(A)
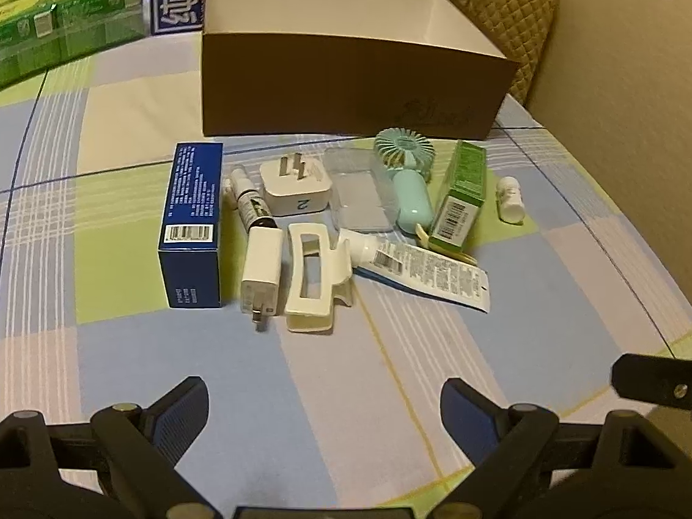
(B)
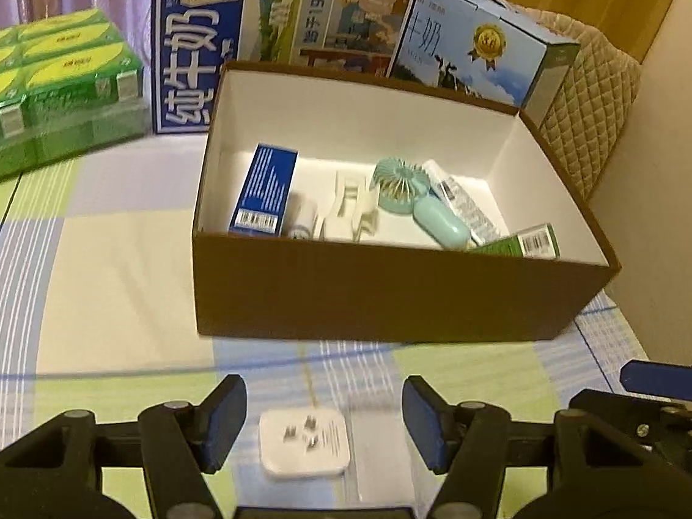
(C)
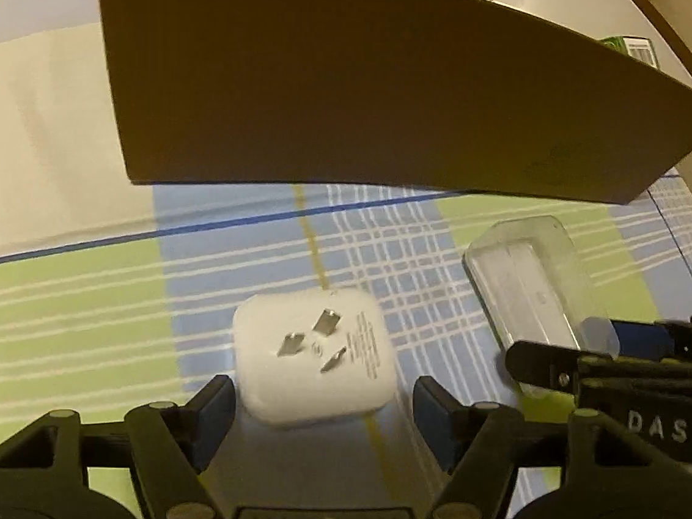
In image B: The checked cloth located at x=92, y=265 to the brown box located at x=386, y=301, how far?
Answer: 0.256 meters
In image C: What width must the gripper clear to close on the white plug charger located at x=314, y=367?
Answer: 0.059 meters
